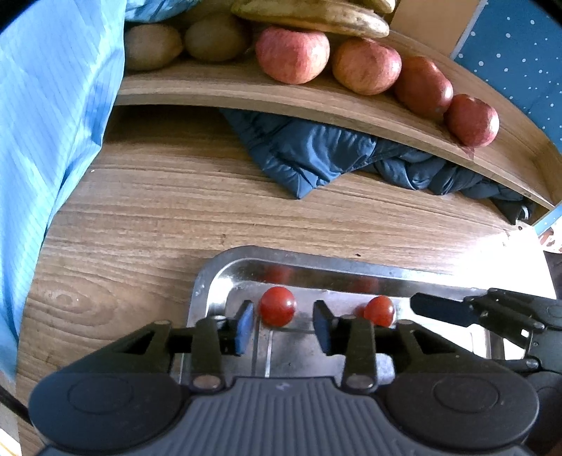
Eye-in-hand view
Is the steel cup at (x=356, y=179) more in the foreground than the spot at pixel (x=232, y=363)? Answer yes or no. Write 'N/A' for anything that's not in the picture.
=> N/A
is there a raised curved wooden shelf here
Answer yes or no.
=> Yes.
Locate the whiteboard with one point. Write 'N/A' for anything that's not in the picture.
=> N/A
